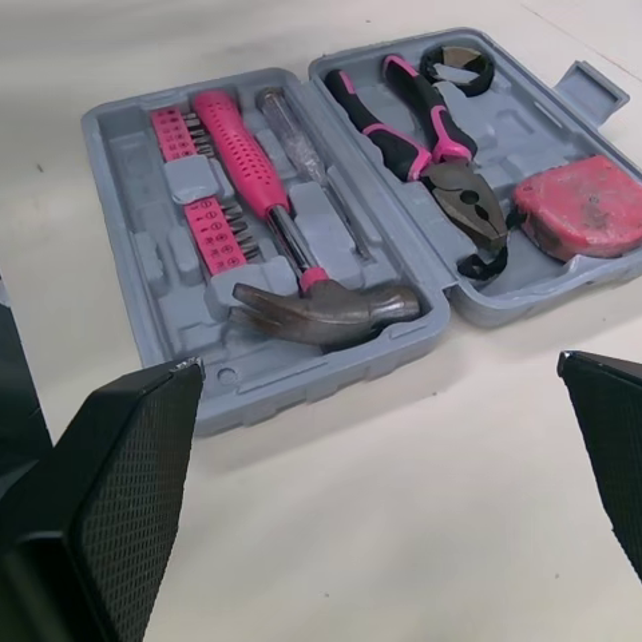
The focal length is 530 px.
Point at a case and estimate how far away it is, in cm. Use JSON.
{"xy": [530, 127], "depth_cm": 29.1}
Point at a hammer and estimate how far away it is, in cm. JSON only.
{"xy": [333, 314], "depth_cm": 21.0}
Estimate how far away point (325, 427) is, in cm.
20.0
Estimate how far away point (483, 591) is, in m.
0.17
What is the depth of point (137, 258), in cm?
23.4
